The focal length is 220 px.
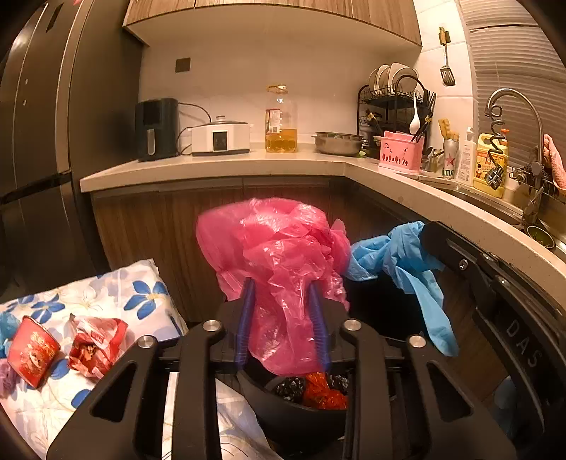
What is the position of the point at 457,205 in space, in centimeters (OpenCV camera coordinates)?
(28.4, -4.2, 26.7)

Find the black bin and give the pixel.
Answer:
(294, 421)

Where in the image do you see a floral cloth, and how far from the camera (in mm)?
(106, 294), 289 mm

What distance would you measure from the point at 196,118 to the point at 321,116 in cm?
71.6

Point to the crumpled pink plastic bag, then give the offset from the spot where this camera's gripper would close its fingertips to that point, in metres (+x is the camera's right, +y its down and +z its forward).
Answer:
[276, 248], offset (-0.003, -0.026, -0.014)

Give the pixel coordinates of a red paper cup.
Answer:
(32,350)

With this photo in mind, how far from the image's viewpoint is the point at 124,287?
0.310m

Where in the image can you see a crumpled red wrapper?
(96, 343)

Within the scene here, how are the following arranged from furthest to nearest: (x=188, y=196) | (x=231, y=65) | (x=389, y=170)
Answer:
(x=231, y=65)
(x=188, y=196)
(x=389, y=170)

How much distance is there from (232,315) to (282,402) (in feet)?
0.284

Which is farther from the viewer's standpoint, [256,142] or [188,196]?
[256,142]

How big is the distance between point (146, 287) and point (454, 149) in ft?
3.669

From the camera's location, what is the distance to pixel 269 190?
711mm

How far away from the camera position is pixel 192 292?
827 millimetres

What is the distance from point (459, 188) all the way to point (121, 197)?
4.156ft

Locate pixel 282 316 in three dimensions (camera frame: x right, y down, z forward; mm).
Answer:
(0, 44, 107)

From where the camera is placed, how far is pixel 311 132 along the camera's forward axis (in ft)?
3.842

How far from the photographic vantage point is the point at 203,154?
848mm

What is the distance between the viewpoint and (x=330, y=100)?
110.6 cm

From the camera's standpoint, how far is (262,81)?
3.307 feet

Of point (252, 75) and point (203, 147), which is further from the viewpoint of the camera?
point (252, 75)

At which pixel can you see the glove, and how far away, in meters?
(407, 255), 0.120 meters

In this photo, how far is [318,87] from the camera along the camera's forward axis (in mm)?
1064
